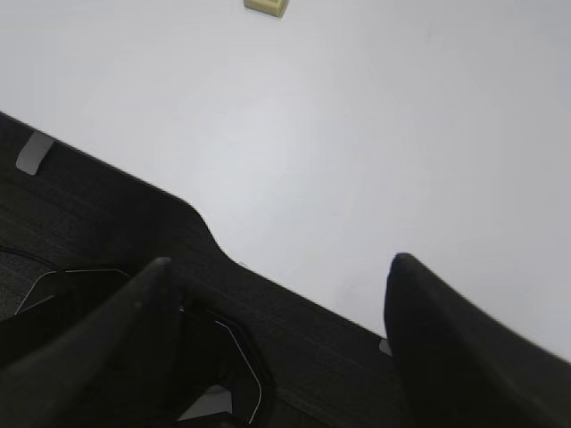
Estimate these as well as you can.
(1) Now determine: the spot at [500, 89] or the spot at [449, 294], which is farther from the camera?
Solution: the spot at [500, 89]
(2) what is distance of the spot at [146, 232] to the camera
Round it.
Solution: 100 cm
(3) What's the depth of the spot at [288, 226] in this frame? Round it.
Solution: 31 cm
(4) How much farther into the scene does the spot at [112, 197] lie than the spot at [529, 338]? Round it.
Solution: 73 cm
